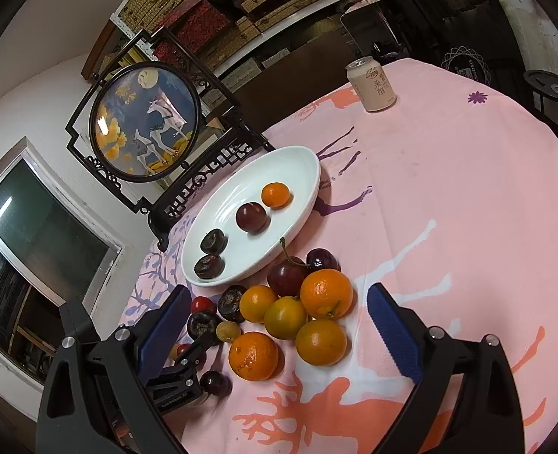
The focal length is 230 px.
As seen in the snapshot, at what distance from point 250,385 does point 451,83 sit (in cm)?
49.7

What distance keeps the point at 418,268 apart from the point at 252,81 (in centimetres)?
118.8

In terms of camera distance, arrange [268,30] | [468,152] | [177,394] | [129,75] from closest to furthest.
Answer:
[177,394] → [468,152] → [129,75] → [268,30]

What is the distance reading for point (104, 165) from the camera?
0.44 m

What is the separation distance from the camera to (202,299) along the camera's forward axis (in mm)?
263

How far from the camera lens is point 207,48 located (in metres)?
0.85

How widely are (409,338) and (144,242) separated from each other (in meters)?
1.56

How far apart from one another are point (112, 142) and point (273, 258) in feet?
1.70

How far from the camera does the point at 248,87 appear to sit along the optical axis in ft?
3.37

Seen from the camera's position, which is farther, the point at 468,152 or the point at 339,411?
the point at 468,152

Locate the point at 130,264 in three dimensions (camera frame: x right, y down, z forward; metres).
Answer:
(-0.950, 0.240, 1.210)

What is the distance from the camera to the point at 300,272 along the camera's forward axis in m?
0.19

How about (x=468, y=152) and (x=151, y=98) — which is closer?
(x=468, y=152)

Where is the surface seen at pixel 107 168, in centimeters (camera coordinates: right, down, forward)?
(-44.9, -15.1, 45.1)

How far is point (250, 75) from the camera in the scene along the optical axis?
3.328 ft

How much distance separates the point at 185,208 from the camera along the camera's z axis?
588mm

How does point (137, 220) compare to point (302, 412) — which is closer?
point (302, 412)

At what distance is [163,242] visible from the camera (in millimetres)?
550

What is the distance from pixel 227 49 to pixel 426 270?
4.073 ft

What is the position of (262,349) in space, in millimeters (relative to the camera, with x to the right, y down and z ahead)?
(-13, 97, 160)

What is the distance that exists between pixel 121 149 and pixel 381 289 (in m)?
0.61

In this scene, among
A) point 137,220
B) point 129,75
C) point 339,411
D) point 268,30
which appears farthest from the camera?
point 137,220

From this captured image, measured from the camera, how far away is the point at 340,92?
0.49m
